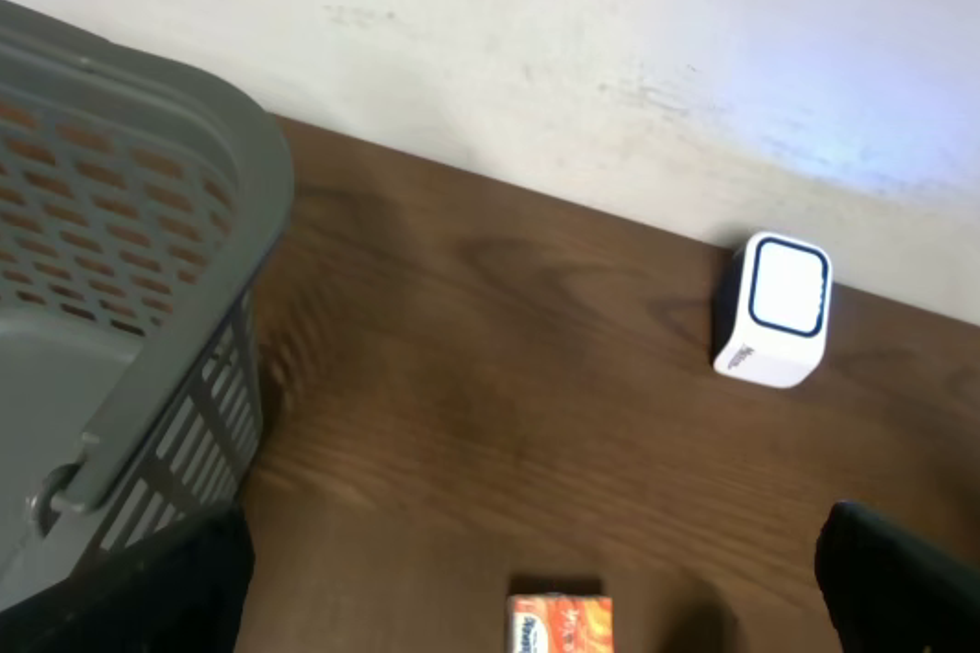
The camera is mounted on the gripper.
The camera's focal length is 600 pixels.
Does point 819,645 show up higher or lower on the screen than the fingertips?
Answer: Lower
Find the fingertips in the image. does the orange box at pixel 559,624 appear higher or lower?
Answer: Lower
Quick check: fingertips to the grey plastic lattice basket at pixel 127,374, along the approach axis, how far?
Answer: About 4 in
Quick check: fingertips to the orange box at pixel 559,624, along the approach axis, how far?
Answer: About 8 in
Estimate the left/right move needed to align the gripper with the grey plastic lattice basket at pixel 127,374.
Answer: 5 in left
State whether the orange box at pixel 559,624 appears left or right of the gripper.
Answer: Right
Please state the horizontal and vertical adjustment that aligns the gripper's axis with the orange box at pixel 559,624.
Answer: 1 in right, then 11 in down
